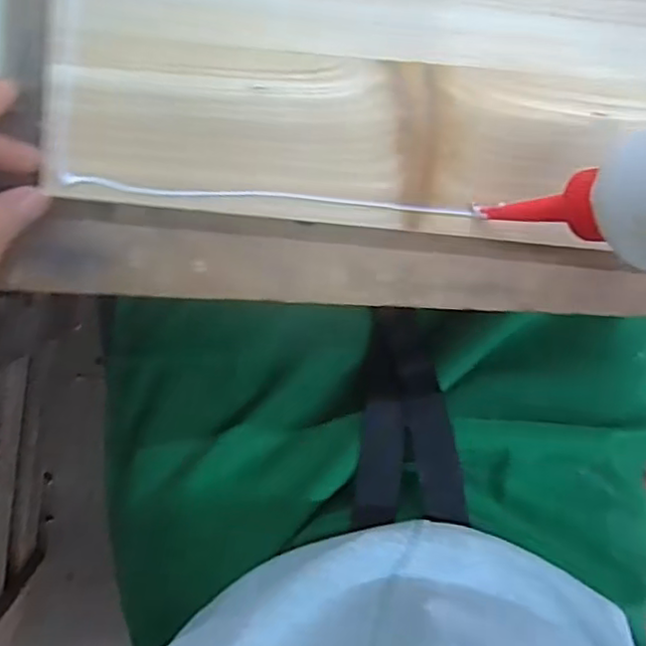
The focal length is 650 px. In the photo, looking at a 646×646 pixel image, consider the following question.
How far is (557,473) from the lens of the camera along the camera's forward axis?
1.325 feet

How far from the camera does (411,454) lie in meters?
0.376

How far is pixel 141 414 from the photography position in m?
0.427

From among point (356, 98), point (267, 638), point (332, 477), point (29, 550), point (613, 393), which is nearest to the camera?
point (267, 638)

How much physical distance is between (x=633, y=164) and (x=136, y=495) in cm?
34.1

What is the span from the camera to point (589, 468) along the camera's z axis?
1.332ft

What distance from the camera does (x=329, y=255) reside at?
32.1 centimetres

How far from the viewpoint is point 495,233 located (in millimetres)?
316

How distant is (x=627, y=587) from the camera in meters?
0.400

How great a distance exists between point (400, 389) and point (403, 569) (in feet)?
0.327

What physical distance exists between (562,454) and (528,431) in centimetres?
2.5

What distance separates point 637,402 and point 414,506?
190 mm

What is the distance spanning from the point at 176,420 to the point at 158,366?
0.119 feet

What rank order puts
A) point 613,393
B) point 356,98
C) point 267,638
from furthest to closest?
point 613,393
point 356,98
point 267,638

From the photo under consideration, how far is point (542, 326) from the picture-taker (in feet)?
1.450

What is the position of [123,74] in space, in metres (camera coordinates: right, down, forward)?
(-0.092, -0.117, 0.293)

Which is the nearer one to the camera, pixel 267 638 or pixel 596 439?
pixel 267 638

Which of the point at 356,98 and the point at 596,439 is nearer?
the point at 356,98

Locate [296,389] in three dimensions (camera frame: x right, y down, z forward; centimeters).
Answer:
(-1.5, 3.8, 41.6)

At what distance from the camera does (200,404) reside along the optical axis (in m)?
0.418

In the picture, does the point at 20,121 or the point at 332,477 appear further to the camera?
the point at 332,477

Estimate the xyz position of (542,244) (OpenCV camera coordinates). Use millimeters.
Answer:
(110, -40, 315)

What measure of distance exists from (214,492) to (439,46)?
0.927 ft
